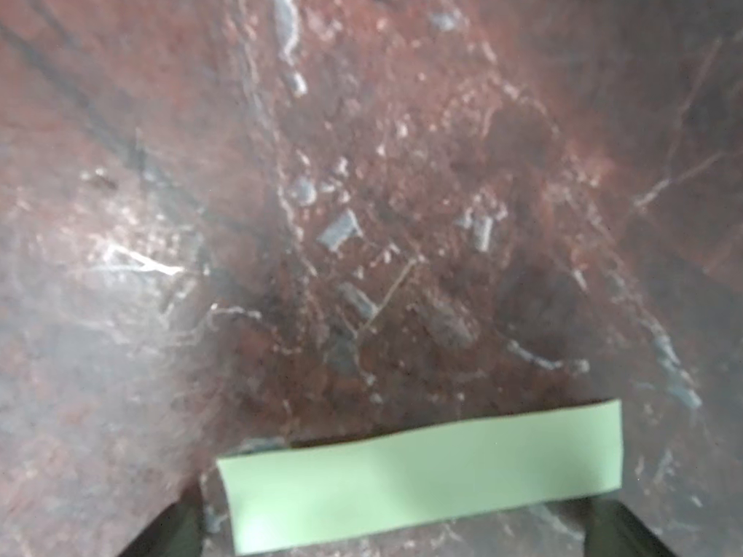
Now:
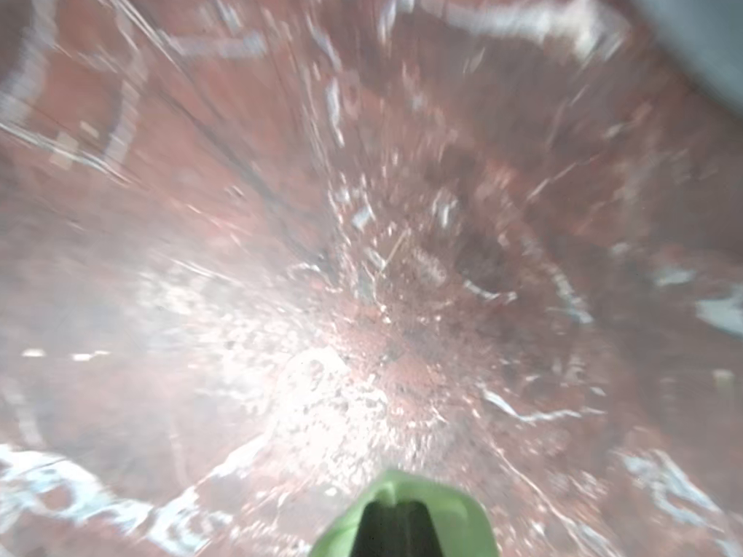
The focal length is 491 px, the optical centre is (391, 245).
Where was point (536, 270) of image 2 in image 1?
[628, 327]
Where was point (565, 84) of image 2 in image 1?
[730, 1]
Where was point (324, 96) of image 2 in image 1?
out of view
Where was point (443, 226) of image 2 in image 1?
[482, 251]
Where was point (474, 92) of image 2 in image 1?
[559, 8]
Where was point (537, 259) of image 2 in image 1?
[632, 310]
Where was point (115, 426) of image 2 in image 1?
out of view
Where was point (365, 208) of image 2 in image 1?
[344, 216]
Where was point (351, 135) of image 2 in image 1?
[321, 81]
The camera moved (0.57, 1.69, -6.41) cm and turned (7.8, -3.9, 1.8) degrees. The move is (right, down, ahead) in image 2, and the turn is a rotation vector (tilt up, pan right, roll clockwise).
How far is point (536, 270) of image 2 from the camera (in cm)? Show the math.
Match in image 1: (628, 327)
Lens distortion: small
Corrected for the turn = (628, 327) rotated by (-7.8, 3.9, -1.8) degrees = (683, 394)
Parallax in x = 683 - 536 = 147 px
Pixels from centre = 683 - 391 = 292 px
Depth = (focal length * move right - pixels from centre * move ahead) / parallax = (491 * 0.57 - 292 * (-6.41)) / 147 = (279.87 - (-1871.72)) / 147 = 2151.59 / 147 = 14.6 cm
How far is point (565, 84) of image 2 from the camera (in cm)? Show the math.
Match in image 1: (730, 1)
Lens distortion: small, but non-square pixels can throw off triangulation
Depth by eye ≈ 13.7 cm
